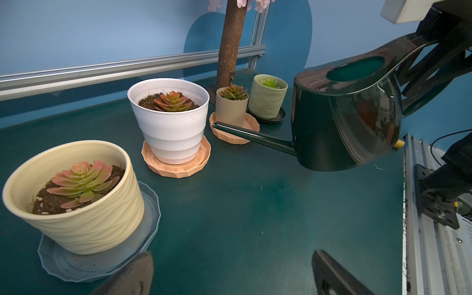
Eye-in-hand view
I need to know whether the dark green watering can near (342, 122) is less than 100 millimeters from the hand's fingertips.
Answer: No.
For a student exercise: find the displacement, in the gripper frame, from the fingertips to the white pot near (171, 132). Roughly is fine.
Answer: It's 98 millimeters left, 2 millimeters up and 187 millimeters forward.
